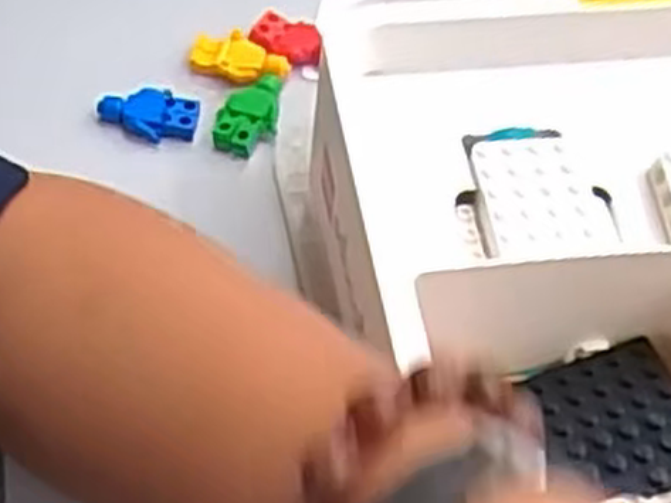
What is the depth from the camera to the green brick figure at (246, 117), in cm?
42.4
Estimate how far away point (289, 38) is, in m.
0.439
